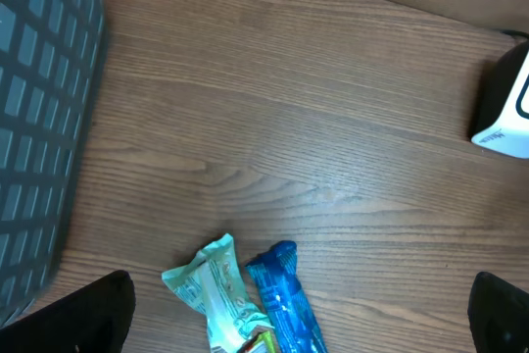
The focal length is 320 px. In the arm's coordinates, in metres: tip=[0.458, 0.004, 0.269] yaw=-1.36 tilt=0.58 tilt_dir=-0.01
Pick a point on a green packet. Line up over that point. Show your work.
Green packet: at (205, 282)
Spot straight below the gripper: (262, 231)
Error right in the image ≈ -0.056 m
Error up in the image ≈ -0.048 m
Image right, in the arm's axes = (cos(yaw), sin(yaw)) = (cos(-1.36), sin(-1.36)) = (0.209, -0.978)
Image up, in the arm's axes = (-sin(yaw), cos(yaw)) = (0.978, 0.209)
Move = error right × image right + error up × image up = -0.056 × (0.209, -0.978) + (-0.048) × (0.978, 0.209) = (-0.059, 0.045) m
New position = tip + move = (0.458, 0.004) + (-0.059, 0.045) = (0.399, 0.049) m
Length of the move = √((-0.059)² + 0.045²) = 0.074 m
Lined up before the move (within 0.02 m)? 0.074 ≥ 0.02, so no
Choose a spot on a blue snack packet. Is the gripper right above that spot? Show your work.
Blue snack packet: at (270, 269)
Spot straight below the gripper: (262, 231)
Error right in the image ≈ 0.009 m
Error up in the image ≈ -0.037 m
Image right, in the arm's axes = (cos(yaw), sin(yaw)) = (cos(-1.36), sin(-1.36)) = (0.209, -0.978)
Image up, in the arm's axes = (-sin(yaw), cos(yaw)) = (0.978, 0.209)
Move = error right × image right + error up × image up = 0.009 × (0.209, -0.978) + (-0.037) × (0.978, 0.209) = (-0.034, -0.017) m
New position = tip + move = (0.458, 0.004) + (-0.034, -0.017) = (0.424, -0.013) m
Length of the move = √((-0.034)² + (-0.017)²) = 0.038 m
Lined up (within 0.02 m)? 0.038 ≥ 0.02, so no
